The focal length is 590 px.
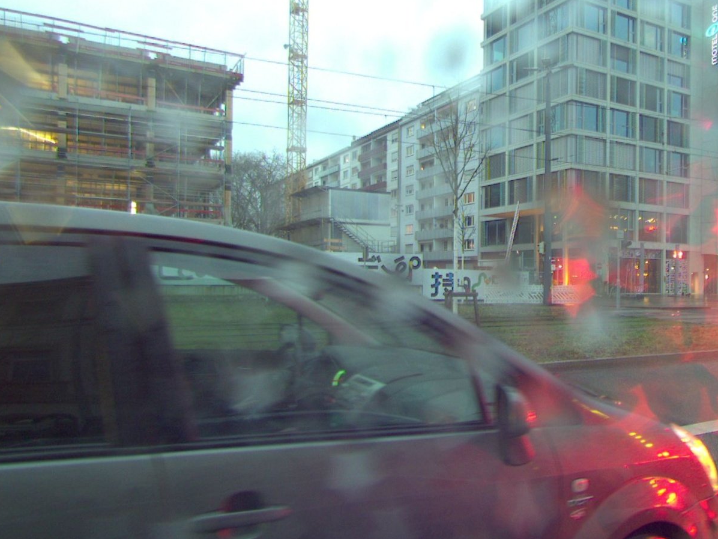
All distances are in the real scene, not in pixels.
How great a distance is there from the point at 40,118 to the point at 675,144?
58.5 metres

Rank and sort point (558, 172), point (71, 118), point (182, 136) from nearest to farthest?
point (71, 118) < point (182, 136) < point (558, 172)

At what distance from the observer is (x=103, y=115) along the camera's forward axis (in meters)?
43.7

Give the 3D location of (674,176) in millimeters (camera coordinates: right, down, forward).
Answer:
(33371, -9366, 59738)

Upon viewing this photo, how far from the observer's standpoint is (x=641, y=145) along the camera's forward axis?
2268 inches

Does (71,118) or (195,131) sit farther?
(195,131)

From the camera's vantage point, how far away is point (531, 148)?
5798 cm

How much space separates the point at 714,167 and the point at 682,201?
190 inches

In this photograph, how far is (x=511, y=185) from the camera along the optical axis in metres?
61.0

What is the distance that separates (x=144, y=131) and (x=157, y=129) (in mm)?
5166

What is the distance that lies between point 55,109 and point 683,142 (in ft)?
191

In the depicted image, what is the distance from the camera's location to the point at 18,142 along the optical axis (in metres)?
47.0

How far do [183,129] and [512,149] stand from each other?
33507mm

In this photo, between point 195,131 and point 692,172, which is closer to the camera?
point 195,131

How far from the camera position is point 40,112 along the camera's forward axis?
143 ft

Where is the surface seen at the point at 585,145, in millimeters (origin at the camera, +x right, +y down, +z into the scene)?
(21714, -11425, 54881)

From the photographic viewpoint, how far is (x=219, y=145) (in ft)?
144

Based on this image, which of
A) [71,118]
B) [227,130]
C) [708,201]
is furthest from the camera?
[708,201]

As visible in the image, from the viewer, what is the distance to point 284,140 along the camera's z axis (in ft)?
222

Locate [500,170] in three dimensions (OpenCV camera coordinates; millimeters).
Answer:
(15458, -10321, 62907)

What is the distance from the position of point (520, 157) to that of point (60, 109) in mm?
41025

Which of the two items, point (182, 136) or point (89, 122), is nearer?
point (89, 122)

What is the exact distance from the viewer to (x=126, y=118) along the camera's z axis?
134 feet
